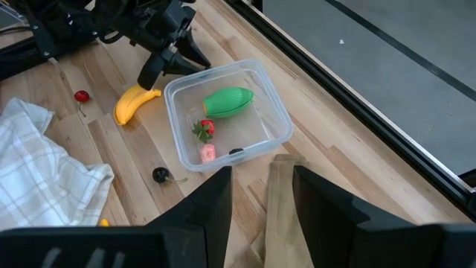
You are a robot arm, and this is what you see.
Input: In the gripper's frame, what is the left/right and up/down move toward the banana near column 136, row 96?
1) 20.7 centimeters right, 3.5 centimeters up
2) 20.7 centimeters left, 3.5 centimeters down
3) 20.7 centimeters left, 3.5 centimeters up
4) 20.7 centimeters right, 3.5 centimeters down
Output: 2
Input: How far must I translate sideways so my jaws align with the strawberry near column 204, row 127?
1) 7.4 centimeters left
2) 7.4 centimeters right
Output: 1
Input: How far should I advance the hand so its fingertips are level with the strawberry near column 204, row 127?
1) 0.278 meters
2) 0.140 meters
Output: 1
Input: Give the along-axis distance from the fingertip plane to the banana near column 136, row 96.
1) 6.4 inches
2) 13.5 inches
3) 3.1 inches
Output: 2
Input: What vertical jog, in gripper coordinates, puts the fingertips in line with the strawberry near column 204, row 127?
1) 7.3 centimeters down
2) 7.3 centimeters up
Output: 1
